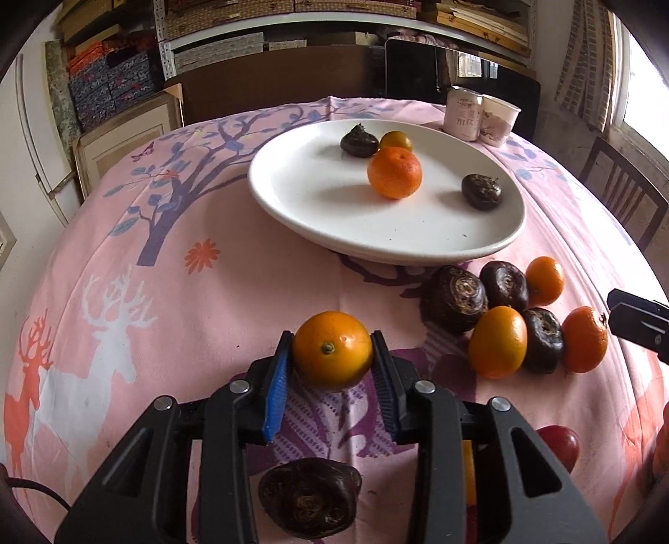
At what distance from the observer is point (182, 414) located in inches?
2.57

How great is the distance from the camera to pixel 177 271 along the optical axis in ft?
0.575

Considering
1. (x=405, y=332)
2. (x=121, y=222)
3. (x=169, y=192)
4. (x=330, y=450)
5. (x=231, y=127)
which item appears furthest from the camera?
(x=231, y=127)

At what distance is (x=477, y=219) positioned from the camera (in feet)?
0.647

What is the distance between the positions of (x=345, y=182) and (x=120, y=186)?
0.350 metres

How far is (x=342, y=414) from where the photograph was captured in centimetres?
11.5

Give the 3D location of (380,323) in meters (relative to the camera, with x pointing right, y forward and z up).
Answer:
(0.029, 0.147, -0.028)

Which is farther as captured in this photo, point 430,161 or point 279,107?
point 279,107

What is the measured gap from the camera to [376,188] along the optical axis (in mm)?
204

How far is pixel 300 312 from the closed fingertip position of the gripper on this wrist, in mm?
31

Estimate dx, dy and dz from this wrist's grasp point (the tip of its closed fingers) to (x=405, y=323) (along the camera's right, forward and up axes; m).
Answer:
(0.045, 0.016, 0.006)

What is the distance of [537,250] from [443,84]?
2599mm

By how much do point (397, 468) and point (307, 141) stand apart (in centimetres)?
30.5

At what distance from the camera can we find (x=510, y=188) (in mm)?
195

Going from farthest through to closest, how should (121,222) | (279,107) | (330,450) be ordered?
1. (279,107)
2. (121,222)
3. (330,450)

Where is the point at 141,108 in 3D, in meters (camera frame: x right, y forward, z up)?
(-0.796, 0.686, 0.701)

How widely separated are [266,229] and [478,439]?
0.192m

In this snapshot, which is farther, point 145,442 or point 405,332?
point 405,332

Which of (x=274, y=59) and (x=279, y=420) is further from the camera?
(x=274, y=59)

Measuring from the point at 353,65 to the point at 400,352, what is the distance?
1.139 meters

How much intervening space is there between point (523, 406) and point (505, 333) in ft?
0.180

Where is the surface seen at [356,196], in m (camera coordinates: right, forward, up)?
(0.022, 0.218, 0.069)

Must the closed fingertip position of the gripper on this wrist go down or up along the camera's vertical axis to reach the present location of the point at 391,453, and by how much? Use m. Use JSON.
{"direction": "down", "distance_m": 0.052}

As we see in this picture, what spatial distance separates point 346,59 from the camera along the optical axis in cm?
78.7

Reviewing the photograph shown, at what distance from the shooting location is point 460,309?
0.129m

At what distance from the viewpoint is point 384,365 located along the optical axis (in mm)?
92

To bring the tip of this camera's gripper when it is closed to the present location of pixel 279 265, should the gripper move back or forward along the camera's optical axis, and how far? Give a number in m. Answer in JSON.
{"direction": "forward", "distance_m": 0.045}
